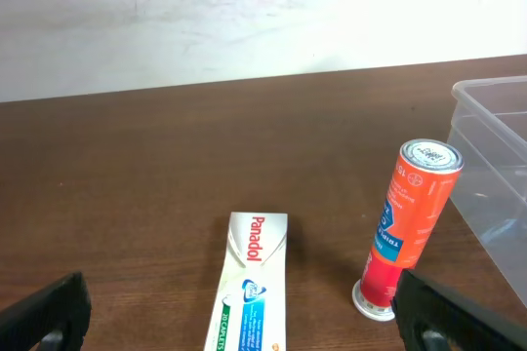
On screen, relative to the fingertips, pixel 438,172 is higher.
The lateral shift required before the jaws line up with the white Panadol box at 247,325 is 0.002 m to the right.
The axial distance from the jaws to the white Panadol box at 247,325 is 0.070 m.
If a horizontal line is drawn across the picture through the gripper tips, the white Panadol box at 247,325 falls below it.
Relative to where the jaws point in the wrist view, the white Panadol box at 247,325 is 0.104 m down.
